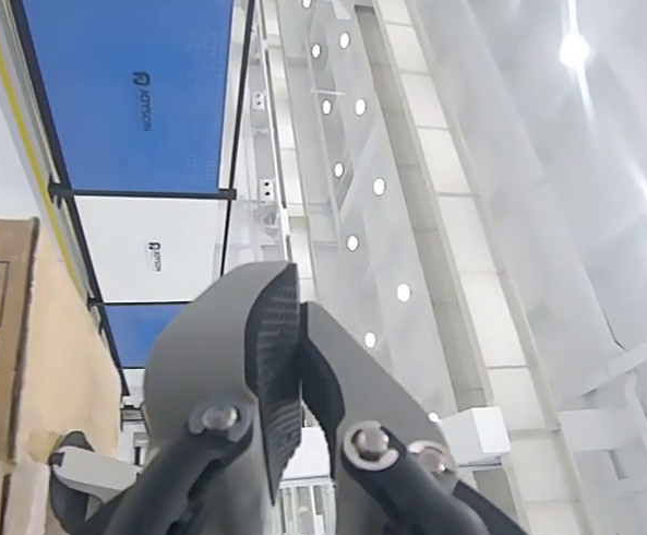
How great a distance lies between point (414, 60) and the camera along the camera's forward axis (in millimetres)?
6476

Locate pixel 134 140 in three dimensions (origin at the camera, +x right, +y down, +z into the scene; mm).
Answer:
(-1060, -718, 2930)

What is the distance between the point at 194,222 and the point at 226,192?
13.34 inches

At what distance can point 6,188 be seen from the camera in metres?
2.374

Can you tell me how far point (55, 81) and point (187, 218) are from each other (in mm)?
1134

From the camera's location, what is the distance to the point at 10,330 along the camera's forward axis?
0.715ft

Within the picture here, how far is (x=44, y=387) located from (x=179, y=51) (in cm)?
261.3

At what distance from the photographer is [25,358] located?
0.217 m

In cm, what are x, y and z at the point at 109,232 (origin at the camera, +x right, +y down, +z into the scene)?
(-143.0, -24.1, 344.5)

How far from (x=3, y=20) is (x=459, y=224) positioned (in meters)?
4.516

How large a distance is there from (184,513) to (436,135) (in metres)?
6.364

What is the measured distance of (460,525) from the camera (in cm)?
7.4

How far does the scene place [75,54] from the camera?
2496mm

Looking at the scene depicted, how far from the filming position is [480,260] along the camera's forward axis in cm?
558.5

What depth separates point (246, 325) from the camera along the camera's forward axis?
0.106 m

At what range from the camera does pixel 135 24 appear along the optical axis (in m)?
2.400

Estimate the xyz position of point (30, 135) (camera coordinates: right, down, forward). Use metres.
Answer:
(-1.559, -0.704, 2.718)
